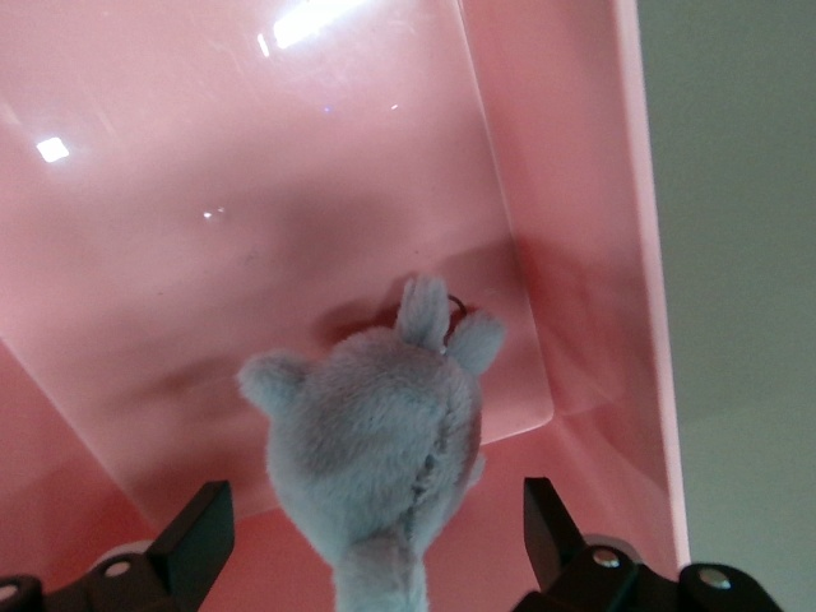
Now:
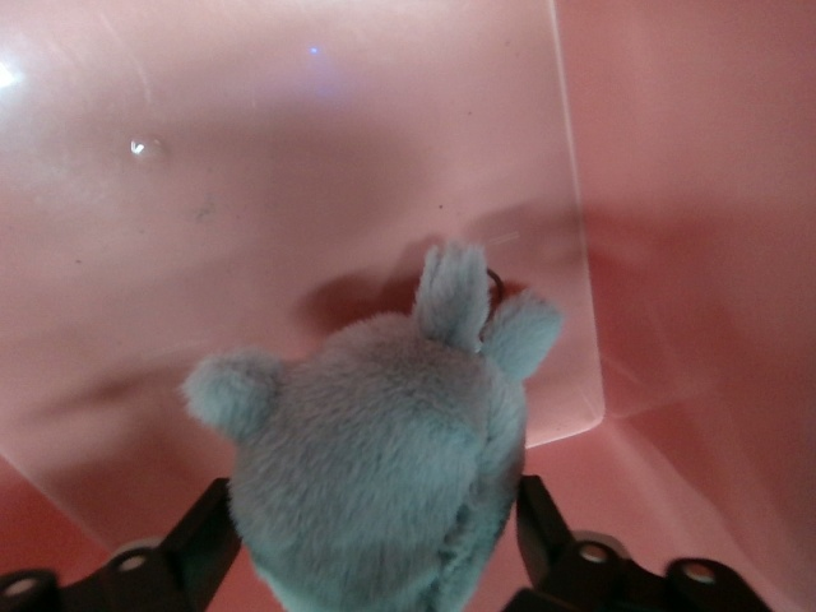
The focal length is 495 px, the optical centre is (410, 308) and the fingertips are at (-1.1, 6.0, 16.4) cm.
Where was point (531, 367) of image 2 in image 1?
[483, 366]
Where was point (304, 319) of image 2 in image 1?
[318, 332]
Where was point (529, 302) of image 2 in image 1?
[480, 318]
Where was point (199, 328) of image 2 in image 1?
[242, 341]
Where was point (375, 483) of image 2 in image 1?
[368, 436]
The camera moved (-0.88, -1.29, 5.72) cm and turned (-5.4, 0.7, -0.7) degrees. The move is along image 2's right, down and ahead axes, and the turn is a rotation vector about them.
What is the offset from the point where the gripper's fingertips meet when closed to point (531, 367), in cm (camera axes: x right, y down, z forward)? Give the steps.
Same point in image 1: (483, 366)
Lens distortion: small
Without the rotation = (483, 366) rotated by (5.4, -0.7, 0.7) degrees = (476, 320)
Disparity in x = 476 - 531 = -55 px
Pixels from centre = 476 - 410 = 66 px
Depth = (focal length * move right - pixels from centre * move ahead) / disparity = (495 * (-0.88) - 66 * 5.72) / (-55) = (-435.6 - 377.52) / (-55) = -813.12 / (-55) = 14.8 cm
Right of the camera = (x - centre x) * depth / focal length = (531 - 410) * 14.8 / 495 = 3.6 cm
Down from the camera = (y - centre y) * depth / focal length = (367 - 308) * 14.8 / 495 = 1.8 cm
From the fingertips = (right, down, depth) - fingertips = (3.6, 1.8, 14.8) - (-1.1, 6.0, 16.4) = (4.7, -4.2, -1.6) cm
If I closed now, would that point be between the fingertips? no
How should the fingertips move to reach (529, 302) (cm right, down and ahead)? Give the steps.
Same point in image 1: (480, 318)
Lens distortion: small
Without the rotation = (480, 318) rotated by (5.4, -0.7, 0.7) degrees = (474, 272)
Disparity in x = 474 - 529 = -55 px
Pixels from centre = 474 - 410 = 64 px
Depth = (focal length * move right - pixels from centre * move ahead) / disparity = (495 * (-0.88) - 64 * 5.72) / (-55) = (-435.6 - 366.08) / (-55) = -801.68 / (-55) = 14.6 cm
Right of the camera = (x - centre x) * depth / focal length = (529 - 410) * 14.6 / 495 = 3.5 cm
Down from the camera = (y - centre y) * depth / focal length = (302 - 308) * 14.6 / 495 = -0.2 cm
From the fingertips = (right, down, depth) - fingertips = (3.5, -0.2, 14.6) - (-1.1, 6.0, 16.4) = (4.6, -6.2, -1.8) cm
If I closed now, would that point be between the fingertips? no
